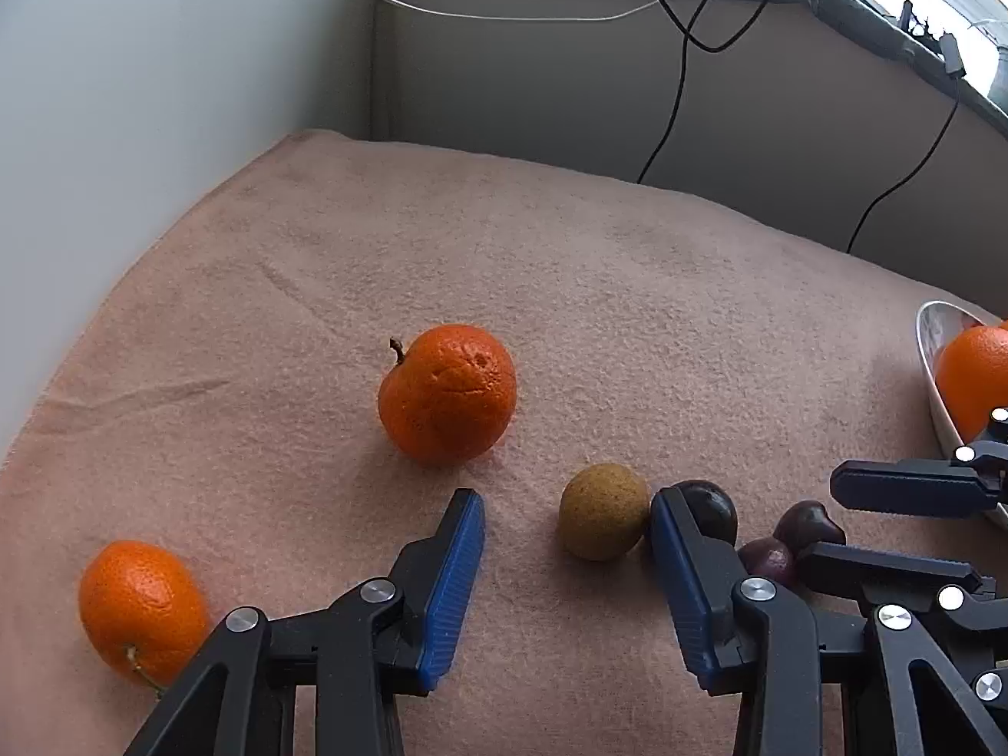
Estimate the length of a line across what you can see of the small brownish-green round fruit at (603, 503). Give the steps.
True size ≈ 2.6 cm
Edges: (603, 463), (603, 560)
Size in pixels = 560 − 463 = 97 px
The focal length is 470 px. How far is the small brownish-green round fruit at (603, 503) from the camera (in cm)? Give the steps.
Depth = focal length × true size / size in pixels = 470 × 2.6 / 97 = 12.6 cm
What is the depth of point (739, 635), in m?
0.071
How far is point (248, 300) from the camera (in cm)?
15.8
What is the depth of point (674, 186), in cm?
40.5
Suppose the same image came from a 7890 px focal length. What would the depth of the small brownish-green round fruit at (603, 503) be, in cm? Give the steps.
Depth = focal length × true size / size in pixels = 7890 × 2.6 / 97 = 211.5 cm
